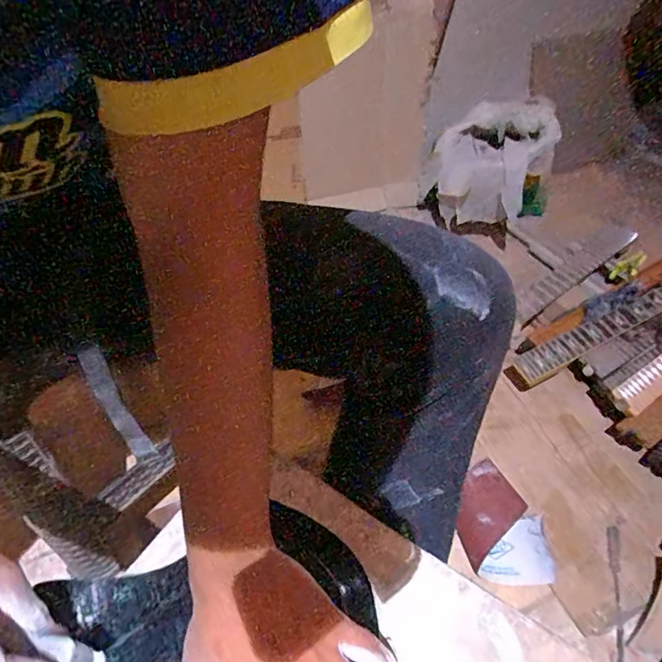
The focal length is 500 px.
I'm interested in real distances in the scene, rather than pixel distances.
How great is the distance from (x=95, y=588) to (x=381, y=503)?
0.782 ft

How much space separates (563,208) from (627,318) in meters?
0.420

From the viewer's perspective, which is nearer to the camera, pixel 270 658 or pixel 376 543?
pixel 270 658

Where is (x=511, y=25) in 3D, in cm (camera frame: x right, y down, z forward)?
(42.1, -71.1, 116.4)

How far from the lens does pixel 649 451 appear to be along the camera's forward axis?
2.923ft

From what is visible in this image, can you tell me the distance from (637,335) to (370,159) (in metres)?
0.833

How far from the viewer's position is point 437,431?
41.1 cm

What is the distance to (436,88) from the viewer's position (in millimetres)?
1284

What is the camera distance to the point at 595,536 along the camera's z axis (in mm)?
817

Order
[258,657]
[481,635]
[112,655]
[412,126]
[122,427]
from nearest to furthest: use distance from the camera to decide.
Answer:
[258,657] → [112,655] → [481,635] → [122,427] → [412,126]

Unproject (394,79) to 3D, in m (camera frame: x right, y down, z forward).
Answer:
(0.173, -0.687, 1.366)

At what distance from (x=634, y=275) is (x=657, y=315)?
15.1 cm

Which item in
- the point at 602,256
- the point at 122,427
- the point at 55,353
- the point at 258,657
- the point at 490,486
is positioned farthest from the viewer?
the point at 602,256

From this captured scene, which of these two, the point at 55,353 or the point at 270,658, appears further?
the point at 55,353

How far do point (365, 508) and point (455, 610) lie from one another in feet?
0.354

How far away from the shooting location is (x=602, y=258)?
46.99 inches

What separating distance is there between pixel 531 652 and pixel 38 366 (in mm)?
463

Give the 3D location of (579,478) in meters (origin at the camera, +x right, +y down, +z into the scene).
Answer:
(0.439, 0.261, 0.885)

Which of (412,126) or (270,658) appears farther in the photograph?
(412,126)

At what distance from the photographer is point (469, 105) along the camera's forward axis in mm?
1223

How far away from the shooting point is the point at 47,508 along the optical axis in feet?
2.208

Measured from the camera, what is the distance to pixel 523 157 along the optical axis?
1.132 meters

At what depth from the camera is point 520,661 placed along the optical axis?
1.246ft
